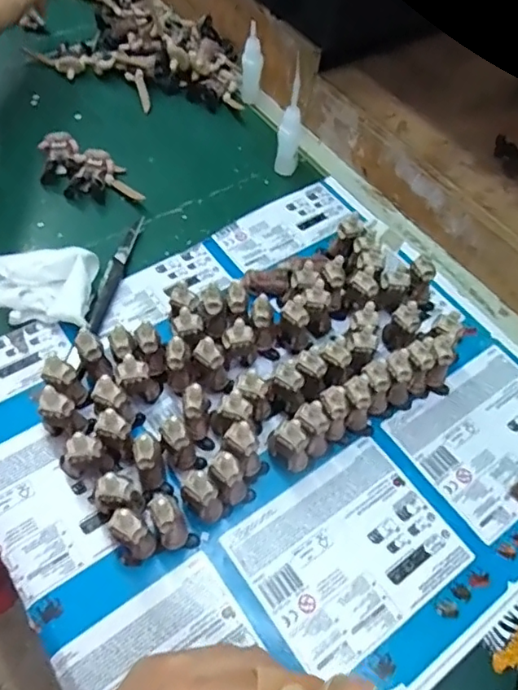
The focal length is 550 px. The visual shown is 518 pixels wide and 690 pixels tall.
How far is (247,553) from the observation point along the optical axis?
0.364 meters

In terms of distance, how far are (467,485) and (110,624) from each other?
0.258 m

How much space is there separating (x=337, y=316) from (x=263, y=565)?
0.205 metres

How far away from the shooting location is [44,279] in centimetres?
44.5

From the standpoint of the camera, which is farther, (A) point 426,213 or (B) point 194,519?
(A) point 426,213

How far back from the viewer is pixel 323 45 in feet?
1.789

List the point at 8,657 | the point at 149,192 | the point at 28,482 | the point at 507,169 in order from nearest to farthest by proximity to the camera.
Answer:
the point at 28,482 < the point at 507,169 < the point at 149,192 < the point at 8,657

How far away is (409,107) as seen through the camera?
546mm

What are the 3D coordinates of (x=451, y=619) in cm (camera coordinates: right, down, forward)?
(12.1, 17.3, 34.9)

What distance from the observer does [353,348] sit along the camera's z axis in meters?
0.409

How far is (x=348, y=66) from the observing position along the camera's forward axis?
22.61 inches

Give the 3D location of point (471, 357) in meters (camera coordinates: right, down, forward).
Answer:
(0.177, 0.011, 0.461)

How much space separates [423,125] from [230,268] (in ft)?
0.766

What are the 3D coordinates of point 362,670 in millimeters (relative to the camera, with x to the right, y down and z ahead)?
(61, 194, 330)

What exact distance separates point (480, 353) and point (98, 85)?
51.0cm

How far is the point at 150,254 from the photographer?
19.67 inches

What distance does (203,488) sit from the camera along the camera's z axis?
1.108 feet

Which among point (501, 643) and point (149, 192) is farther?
point (149, 192)

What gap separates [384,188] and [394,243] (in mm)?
66

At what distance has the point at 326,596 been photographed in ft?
1.156

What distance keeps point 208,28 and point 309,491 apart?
53.5 cm

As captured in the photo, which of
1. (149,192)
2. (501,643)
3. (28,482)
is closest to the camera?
(501,643)

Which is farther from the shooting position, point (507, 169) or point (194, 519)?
point (507, 169)
